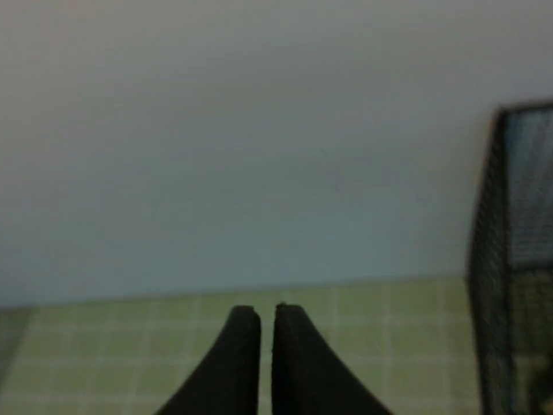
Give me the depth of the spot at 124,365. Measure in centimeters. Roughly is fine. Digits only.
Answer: 52
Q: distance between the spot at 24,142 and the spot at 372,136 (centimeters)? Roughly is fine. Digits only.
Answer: 23
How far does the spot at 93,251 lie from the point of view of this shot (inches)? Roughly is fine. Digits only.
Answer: 18
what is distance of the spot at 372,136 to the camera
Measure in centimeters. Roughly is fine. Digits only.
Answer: 32
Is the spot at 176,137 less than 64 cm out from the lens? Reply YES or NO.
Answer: YES.
